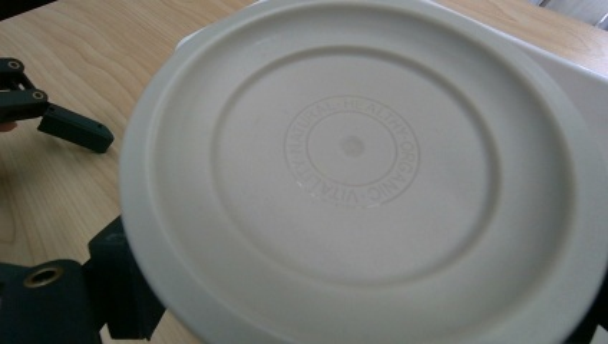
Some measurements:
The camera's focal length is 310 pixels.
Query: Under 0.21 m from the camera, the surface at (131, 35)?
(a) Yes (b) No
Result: b
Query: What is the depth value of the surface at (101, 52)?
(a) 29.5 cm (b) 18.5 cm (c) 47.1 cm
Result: a
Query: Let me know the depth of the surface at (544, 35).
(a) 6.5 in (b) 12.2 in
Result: b
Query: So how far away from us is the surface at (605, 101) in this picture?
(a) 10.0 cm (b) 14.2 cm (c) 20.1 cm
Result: b
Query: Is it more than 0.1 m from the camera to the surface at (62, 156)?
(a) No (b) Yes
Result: b
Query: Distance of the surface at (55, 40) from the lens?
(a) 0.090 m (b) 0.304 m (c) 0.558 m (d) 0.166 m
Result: b
